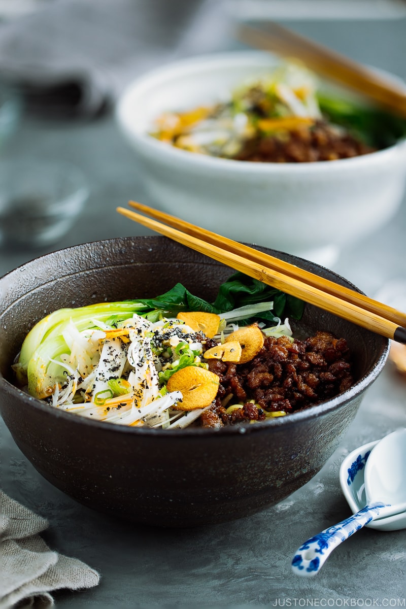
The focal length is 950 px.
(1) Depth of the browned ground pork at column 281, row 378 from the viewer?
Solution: 0.444 metres
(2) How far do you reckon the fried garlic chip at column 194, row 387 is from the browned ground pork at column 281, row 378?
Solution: 0.045 metres
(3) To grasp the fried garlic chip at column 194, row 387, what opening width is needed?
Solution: 0.023 metres
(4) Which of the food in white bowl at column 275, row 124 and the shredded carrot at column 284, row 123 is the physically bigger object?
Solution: The food in white bowl
